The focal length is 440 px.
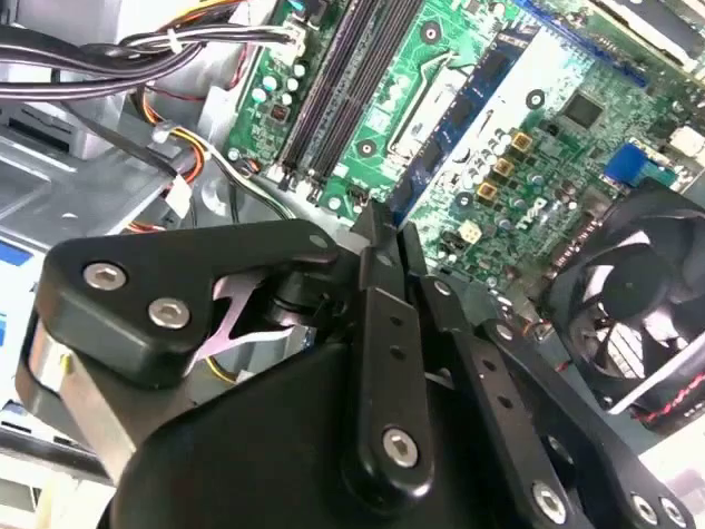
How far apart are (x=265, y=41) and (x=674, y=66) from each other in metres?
0.185

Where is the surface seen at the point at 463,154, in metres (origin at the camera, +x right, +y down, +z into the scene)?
(0.070, -0.069, 0.276)

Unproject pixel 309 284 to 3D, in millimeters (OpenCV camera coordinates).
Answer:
(-11, 5, 110)

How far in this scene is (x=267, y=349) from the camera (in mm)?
310

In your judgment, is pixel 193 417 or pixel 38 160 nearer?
pixel 193 417

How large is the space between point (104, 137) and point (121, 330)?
0.594 feet

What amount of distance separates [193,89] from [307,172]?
0.089 m

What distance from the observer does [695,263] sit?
195 millimetres

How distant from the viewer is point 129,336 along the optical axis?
0.067m

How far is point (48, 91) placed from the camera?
18.6cm

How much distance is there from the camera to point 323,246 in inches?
4.55

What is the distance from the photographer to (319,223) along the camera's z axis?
31.7cm

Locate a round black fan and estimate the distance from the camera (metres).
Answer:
[633,300], 0.211 metres

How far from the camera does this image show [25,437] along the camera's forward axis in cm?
19.7

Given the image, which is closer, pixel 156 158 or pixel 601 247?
pixel 156 158

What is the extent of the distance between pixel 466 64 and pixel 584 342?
0.554 feet

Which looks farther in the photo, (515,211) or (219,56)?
(515,211)

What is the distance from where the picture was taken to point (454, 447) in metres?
0.078
